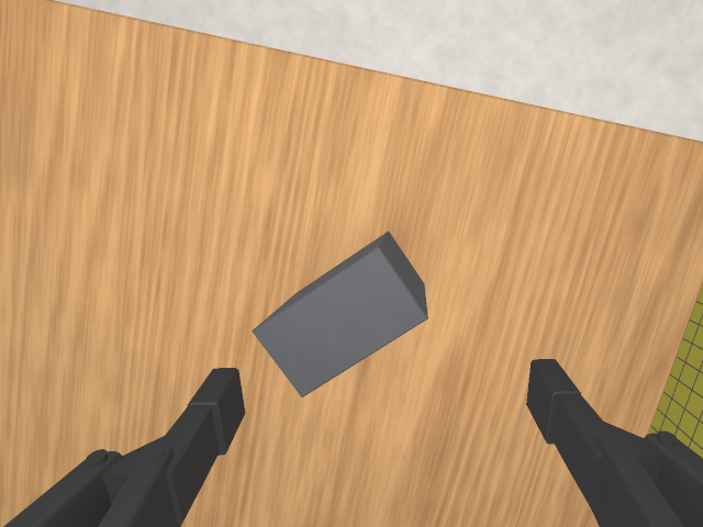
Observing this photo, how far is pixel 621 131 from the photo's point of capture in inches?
10.44

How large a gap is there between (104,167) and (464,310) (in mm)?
293

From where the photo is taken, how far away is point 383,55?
3.532 ft

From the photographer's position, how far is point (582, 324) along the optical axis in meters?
0.29

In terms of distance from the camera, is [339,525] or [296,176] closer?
[296,176]

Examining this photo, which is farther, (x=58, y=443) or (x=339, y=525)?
(x=58, y=443)

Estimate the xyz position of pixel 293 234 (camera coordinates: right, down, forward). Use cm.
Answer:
(-4.2, -2.2, 31.6)

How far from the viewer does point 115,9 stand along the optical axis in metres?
1.17

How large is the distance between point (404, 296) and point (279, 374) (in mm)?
163

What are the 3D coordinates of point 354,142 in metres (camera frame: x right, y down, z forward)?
(0.004, -0.088, 0.296)

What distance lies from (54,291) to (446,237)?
0.32 meters

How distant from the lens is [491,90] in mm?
1047

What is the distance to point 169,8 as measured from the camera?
114.5cm

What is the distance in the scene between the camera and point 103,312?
1.154 feet

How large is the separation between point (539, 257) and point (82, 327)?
0.37 metres

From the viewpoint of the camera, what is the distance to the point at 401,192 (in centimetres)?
29.7

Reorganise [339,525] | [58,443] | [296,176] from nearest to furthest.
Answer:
1. [296,176]
2. [339,525]
3. [58,443]
